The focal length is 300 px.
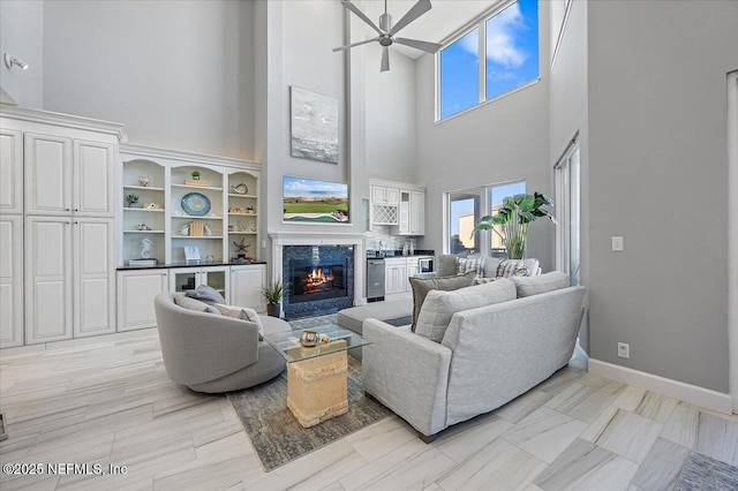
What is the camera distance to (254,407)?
2318mm

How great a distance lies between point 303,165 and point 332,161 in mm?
576

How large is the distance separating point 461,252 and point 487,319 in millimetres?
4947

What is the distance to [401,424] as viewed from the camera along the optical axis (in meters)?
2.09

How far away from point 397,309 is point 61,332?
12.8 feet

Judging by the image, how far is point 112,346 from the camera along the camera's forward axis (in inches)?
144

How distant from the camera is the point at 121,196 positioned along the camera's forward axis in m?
4.12

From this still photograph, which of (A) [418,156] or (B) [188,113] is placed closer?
(B) [188,113]

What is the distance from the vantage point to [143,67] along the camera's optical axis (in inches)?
181

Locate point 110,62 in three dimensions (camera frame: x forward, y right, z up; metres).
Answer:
(4.38, -3.73, 2.63)

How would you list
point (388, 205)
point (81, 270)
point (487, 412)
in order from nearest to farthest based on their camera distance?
1. point (487, 412)
2. point (81, 270)
3. point (388, 205)

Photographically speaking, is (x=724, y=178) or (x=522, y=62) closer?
(x=724, y=178)

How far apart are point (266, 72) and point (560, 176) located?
4.99 metres

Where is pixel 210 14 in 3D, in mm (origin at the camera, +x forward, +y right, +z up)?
(5090, -2659, 3877)

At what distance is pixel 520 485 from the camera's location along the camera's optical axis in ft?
5.15

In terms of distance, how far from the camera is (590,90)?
2.90 m

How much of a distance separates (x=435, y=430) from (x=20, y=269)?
4.54 meters

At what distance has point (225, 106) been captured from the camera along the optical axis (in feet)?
17.3

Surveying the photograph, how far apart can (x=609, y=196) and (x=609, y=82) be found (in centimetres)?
104

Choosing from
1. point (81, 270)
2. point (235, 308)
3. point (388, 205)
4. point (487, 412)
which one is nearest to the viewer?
point (487, 412)

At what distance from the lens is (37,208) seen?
3.39 meters

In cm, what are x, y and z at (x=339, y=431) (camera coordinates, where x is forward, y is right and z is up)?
(202, -20, -124)

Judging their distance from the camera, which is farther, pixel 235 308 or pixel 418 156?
pixel 418 156
